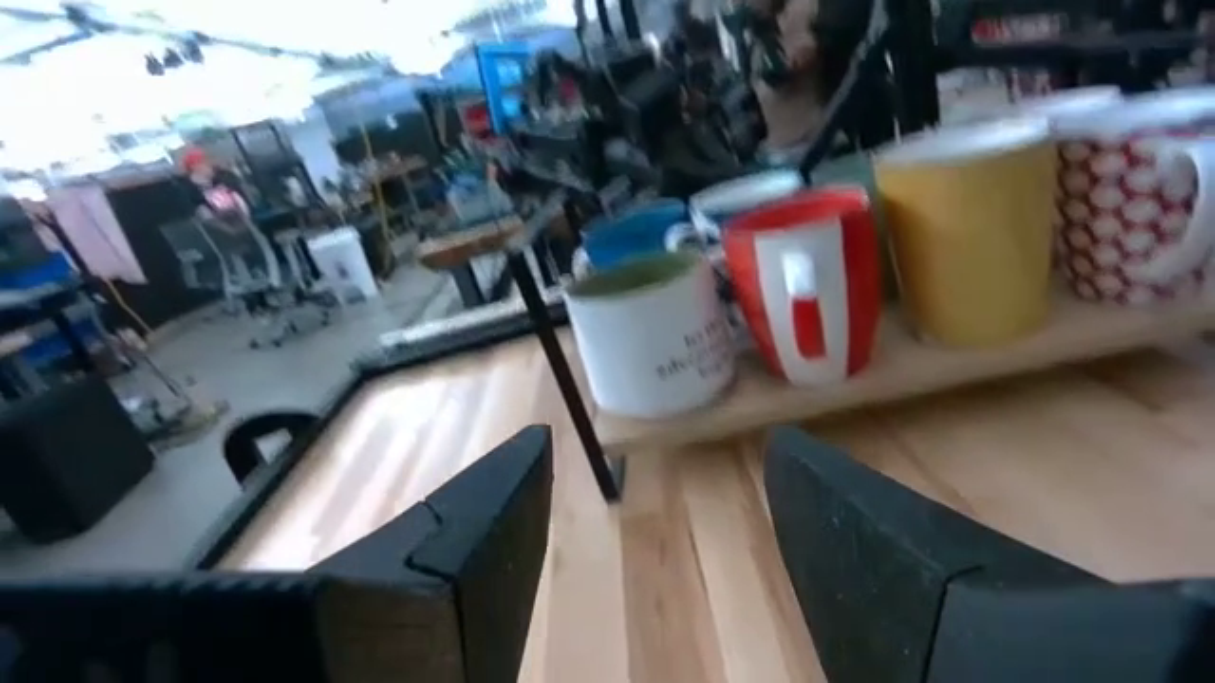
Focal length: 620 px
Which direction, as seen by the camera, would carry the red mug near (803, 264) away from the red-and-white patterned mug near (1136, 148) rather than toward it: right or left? Left
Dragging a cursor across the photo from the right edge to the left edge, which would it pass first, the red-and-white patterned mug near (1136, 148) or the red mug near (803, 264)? The red-and-white patterned mug
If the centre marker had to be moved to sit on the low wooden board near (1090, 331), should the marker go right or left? Right
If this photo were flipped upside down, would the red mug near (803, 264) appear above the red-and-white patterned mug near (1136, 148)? Yes
